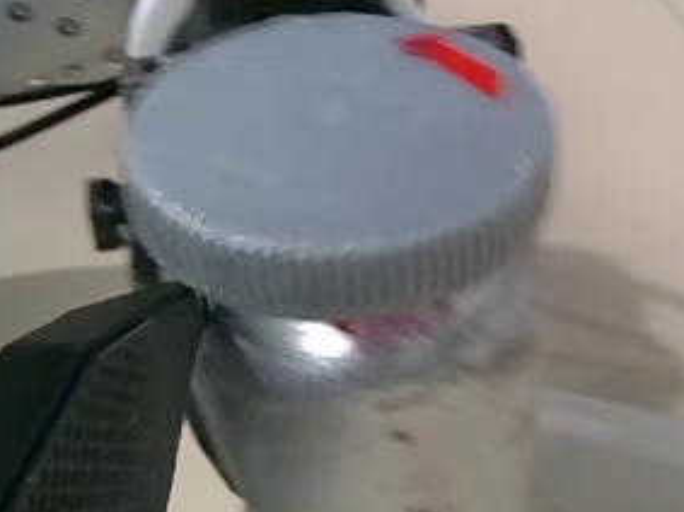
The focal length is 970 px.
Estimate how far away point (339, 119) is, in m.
0.107
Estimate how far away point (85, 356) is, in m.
0.075
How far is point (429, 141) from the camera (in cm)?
10.3
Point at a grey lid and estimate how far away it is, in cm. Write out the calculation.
Pixel: (317, 172)
Opposite edges: (124, 166), (549, 166)
Apparent size = 549 - 124 = 425 px
Physical size ~ 4.4 cm
Distance from the camera = focal length * physical size / apparent size = 970 * 4.4 / 425 = 10.0 cm
